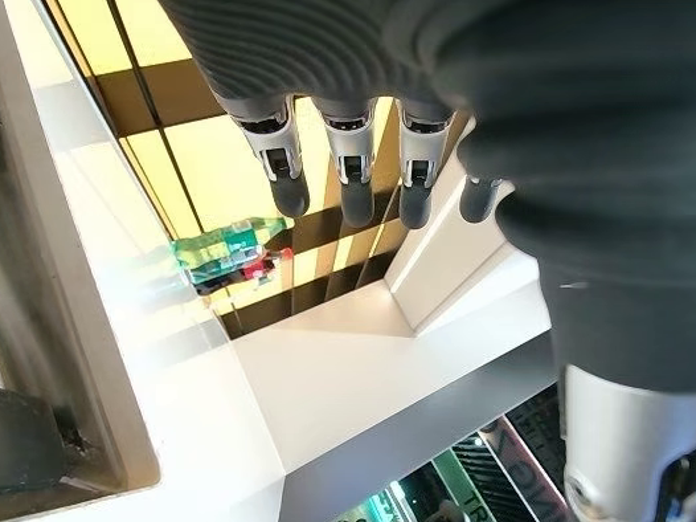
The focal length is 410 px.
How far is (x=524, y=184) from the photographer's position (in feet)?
0.196

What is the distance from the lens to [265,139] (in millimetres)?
129

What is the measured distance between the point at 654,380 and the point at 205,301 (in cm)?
95.2

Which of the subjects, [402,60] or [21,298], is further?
[21,298]

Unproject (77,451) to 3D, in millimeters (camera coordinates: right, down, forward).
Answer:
(-106, 75, 166)

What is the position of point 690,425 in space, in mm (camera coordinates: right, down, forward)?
(52, 25, 57)

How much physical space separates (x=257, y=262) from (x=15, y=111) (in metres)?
0.671

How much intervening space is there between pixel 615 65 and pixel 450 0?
2.0cm

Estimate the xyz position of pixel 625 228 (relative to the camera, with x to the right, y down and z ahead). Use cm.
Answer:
(3.5, -0.4, 5.1)

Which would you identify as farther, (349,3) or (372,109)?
(372,109)

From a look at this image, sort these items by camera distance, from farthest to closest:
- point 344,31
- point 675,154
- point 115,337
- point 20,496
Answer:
1. point 115,337
2. point 20,496
3. point 344,31
4. point 675,154

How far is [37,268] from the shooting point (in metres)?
0.199

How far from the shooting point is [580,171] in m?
0.051

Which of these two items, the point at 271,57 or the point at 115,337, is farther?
the point at 115,337

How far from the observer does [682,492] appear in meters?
0.064

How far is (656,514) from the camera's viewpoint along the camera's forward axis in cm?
6.7

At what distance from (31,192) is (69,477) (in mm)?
129

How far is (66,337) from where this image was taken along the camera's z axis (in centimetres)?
18.7

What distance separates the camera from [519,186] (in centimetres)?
6.2

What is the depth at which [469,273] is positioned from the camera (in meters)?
1.074

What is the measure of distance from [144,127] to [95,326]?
0.538 meters

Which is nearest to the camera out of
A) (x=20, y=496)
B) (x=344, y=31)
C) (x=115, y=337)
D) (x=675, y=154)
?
(x=675, y=154)
